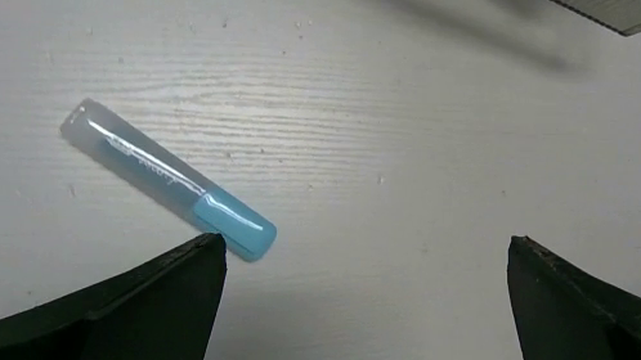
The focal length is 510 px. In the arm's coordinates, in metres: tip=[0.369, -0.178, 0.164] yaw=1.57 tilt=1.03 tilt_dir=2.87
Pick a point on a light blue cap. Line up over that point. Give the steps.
Light blue cap: pixel (250, 233)
Where the gripper would land: (273, 241)
Offset right in the picture ≈ -0.012 m
Offset up in the picture ≈ 0.004 m
Picture right, in the arm's axes = (cos(yaw), sin(yaw)) = (cos(1.57), sin(1.57)) = (0.001, 1.000)
Picture up, in the arm's axes = (-sin(yaw), cos(yaw)) = (-1.000, 0.001)
Move = offset right × picture right + offset up × picture up = -0.012 × (0.001, 1.000) + 0.004 × (-1.000, 0.001) = (-0.004, -0.012) m
Goal = tip + move = (0.369, -0.178) + (-0.004, -0.012) = (0.365, -0.190) m
Distance to move = √((-0.004)² + (-0.012)²) = 0.013 m
Lined up already (within 0.02 m)? 0.013 < 0.02, so yes
